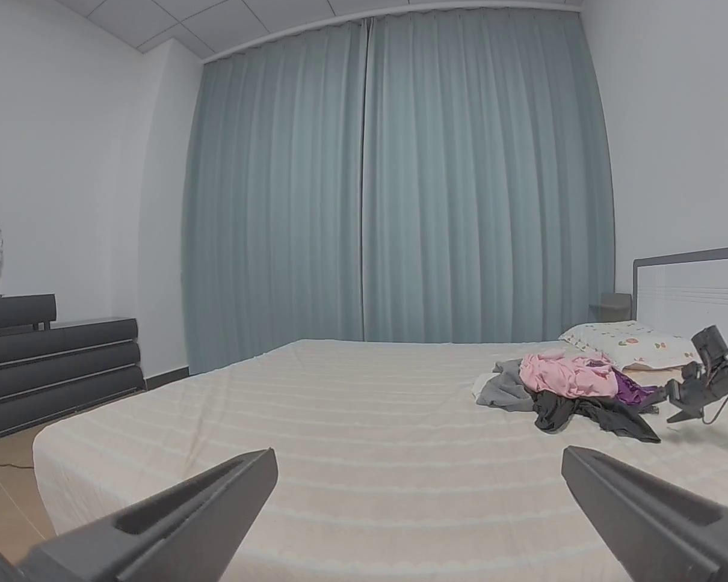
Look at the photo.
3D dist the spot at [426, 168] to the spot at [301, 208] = 0.92m.
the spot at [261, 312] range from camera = 2.34m.
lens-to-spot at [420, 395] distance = 0.86m.
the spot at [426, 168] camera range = 1.96m.
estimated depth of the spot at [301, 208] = 2.22m.
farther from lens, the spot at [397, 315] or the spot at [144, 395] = The spot at [397, 315].
